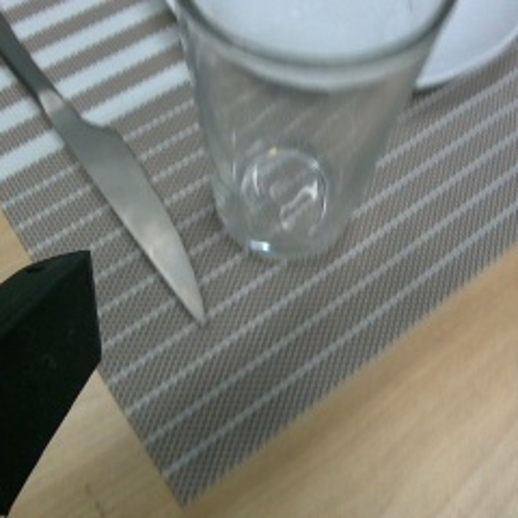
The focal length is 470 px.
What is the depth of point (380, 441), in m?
0.168
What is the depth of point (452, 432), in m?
0.169
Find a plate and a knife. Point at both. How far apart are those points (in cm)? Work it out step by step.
Plate: at (478, 42), depth ≈ 21.7 cm
Knife: at (102, 162), depth ≈ 20.2 cm
Gap in the image plane ≈ 17.9 cm
Depth gap = 21.7 - 20.2 = 1.5 cm
Total distance = √(gap in the image plane² + depth gap²) = √(17.9² + 1.5²) = 18.0 cm
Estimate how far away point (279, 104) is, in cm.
9.9
